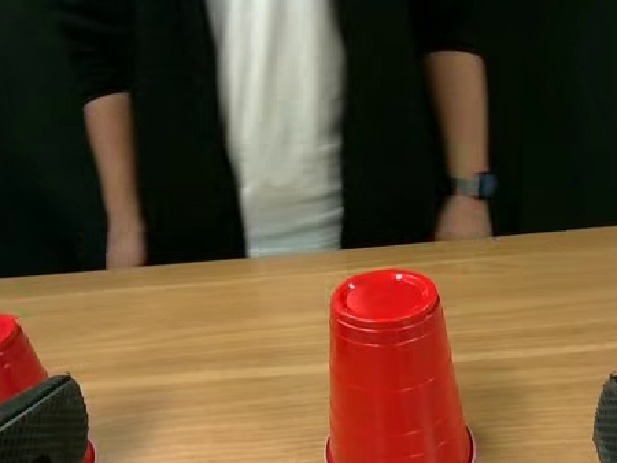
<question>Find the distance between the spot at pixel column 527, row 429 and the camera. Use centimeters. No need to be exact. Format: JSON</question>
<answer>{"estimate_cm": 34}</answer>
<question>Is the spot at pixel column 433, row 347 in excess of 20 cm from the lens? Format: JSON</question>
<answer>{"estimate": true}</answer>
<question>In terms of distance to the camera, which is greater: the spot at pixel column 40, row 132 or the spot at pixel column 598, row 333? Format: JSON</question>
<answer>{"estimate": "spot at pixel column 40, row 132"}</answer>
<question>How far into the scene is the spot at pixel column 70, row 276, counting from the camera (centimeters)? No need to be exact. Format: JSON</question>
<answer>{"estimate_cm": 69}</answer>
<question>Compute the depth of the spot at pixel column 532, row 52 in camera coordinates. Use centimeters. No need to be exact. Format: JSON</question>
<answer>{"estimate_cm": 73}</answer>
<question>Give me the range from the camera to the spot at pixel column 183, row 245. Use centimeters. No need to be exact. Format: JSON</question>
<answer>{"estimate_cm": 72}</answer>
